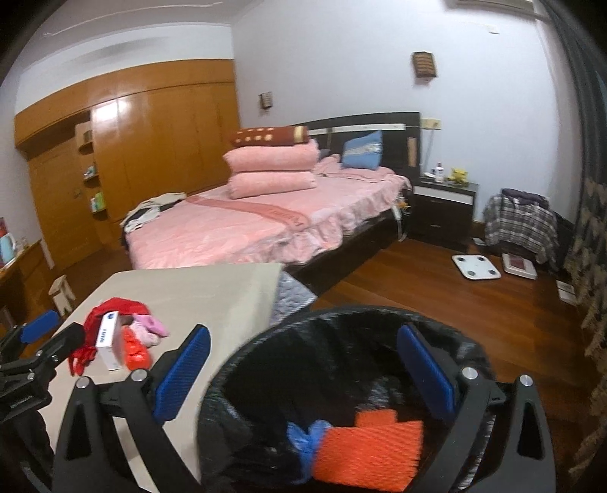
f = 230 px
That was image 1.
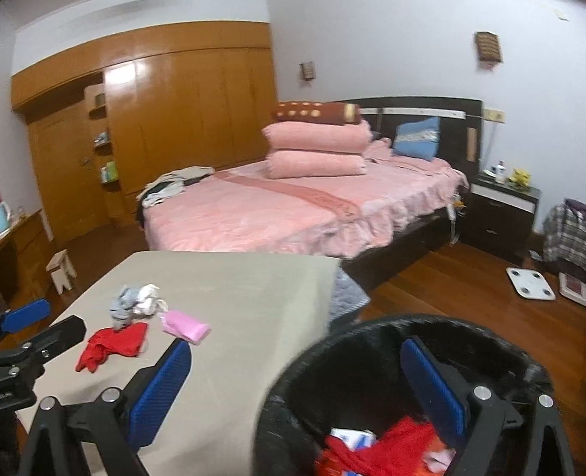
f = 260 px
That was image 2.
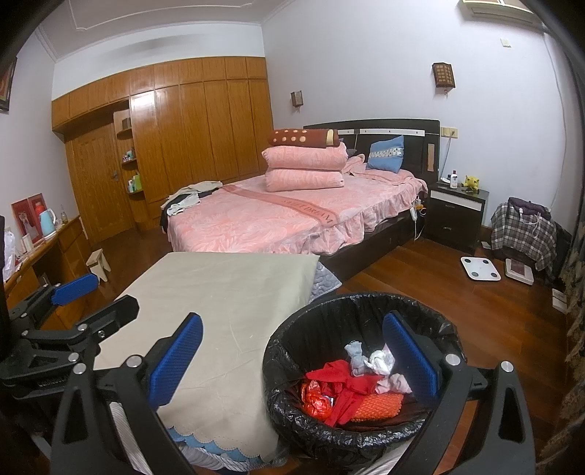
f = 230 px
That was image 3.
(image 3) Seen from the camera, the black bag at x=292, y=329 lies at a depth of 41.6 centimetres.
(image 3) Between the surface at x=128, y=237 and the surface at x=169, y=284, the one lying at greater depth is the surface at x=128, y=237.
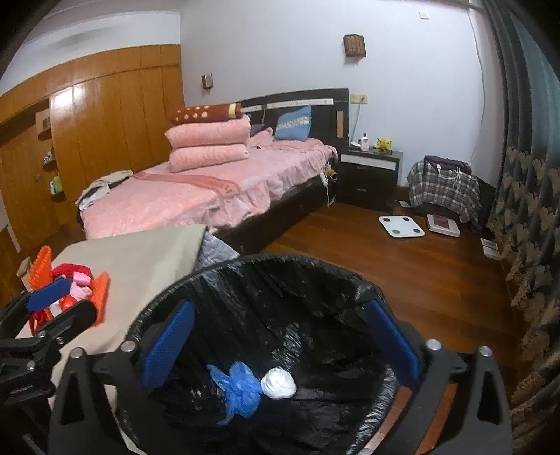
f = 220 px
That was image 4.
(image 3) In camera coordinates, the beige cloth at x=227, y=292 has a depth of 56.2 centimetres.
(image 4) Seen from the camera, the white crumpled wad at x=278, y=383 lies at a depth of 28.5 centimetres.
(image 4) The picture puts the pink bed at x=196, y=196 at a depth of 90.9 centimetres.
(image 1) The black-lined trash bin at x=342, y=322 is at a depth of 34.3 centimetres.
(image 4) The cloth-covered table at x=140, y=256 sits 42.0 centimetres from the camera.
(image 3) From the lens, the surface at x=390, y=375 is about 37.8 centimetres away.
